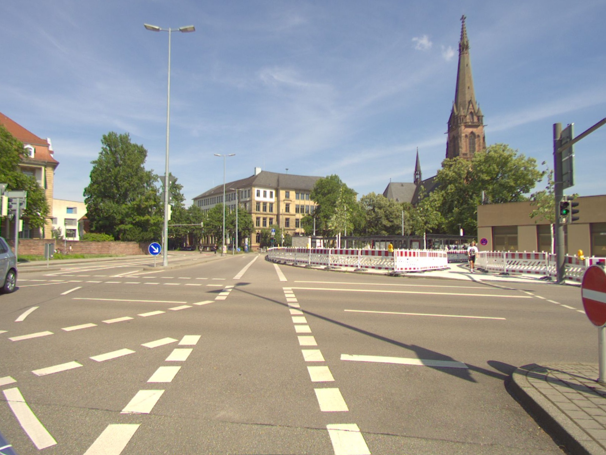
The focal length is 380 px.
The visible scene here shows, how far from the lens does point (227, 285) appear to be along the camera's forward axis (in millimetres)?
11876

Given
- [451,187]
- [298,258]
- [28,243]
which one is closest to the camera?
[298,258]

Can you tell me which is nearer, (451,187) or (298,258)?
(298,258)

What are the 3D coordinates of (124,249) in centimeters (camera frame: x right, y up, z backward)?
(-2975, -354, -6093)

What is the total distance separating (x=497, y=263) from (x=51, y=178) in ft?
223

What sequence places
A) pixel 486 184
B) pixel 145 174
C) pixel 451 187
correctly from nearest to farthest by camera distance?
pixel 145 174
pixel 486 184
pixel 451 187

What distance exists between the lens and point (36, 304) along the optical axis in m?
8.07

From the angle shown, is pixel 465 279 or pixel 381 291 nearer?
pixel 381 291

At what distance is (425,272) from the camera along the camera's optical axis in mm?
19271

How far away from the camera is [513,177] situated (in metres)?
69.6

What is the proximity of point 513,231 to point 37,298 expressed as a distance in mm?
30396

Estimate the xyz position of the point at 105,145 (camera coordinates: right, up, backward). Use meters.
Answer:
(-37.05, 14.98, -68.20)

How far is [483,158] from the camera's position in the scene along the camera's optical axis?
240 feet

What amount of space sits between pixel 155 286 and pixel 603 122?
1520 cm

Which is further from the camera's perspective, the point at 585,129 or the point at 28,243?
the point at 28,243

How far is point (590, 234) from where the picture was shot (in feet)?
85.2

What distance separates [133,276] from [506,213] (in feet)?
88.0

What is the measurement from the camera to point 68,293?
9.81 m

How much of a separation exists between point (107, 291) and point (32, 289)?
226cm

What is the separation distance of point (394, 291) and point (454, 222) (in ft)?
234

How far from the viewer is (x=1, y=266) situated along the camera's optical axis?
8.95 metres

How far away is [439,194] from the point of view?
8134cm

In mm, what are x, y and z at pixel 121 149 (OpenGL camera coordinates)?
(-33728, 14195, -67906)
